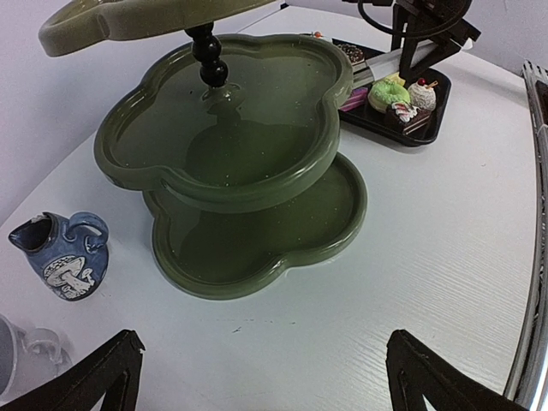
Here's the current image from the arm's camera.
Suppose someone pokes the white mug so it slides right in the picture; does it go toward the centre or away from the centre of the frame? toward the centre
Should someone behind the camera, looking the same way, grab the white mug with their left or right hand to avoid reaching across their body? left
